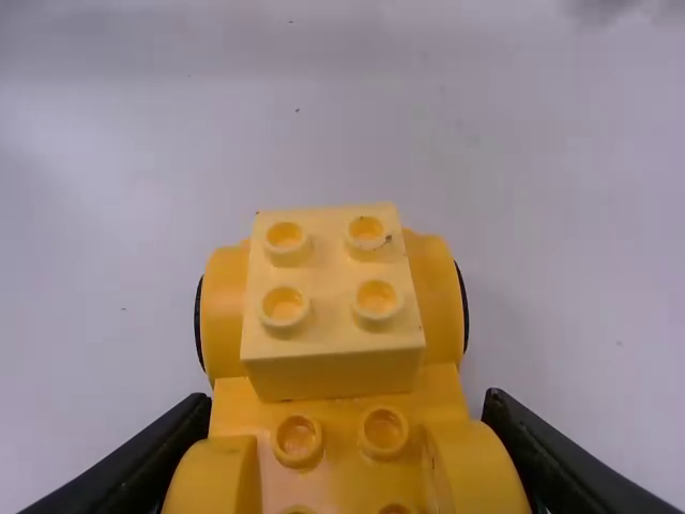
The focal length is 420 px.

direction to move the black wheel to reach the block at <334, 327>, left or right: right
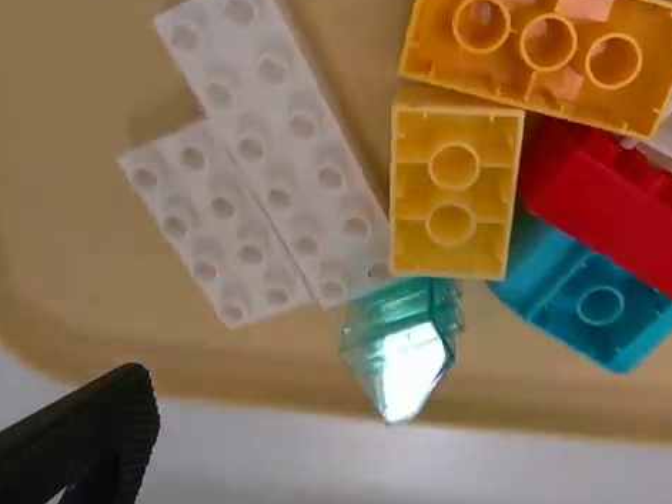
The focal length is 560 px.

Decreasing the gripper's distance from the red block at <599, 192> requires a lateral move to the right.
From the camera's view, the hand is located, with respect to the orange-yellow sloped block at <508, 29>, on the left.
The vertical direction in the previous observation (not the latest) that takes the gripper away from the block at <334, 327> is down.
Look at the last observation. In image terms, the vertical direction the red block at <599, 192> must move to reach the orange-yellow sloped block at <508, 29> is up.
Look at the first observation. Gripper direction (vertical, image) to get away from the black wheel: down.
